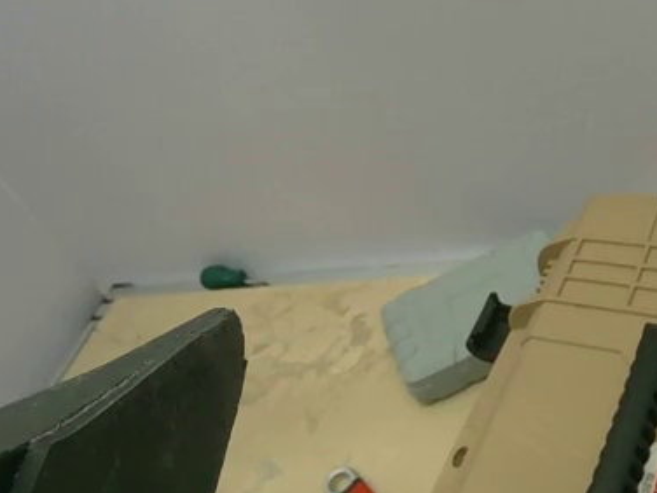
Looking through the camera, point (32, 388) is about 106 centimetres away.
Between point (467, 270) and point (642, 231), the more distant from the lens is point (467, 270).
Point (638, 329) appears at a camera distance of 42 centimetres.
From the lens, point (343, 161) is about 83 centimetres away.
In camera coordinates, point (406, 147) has a depth of 78 centimetres.
The estimated depth of point (540, 366) from the camera is 44 centimetres.
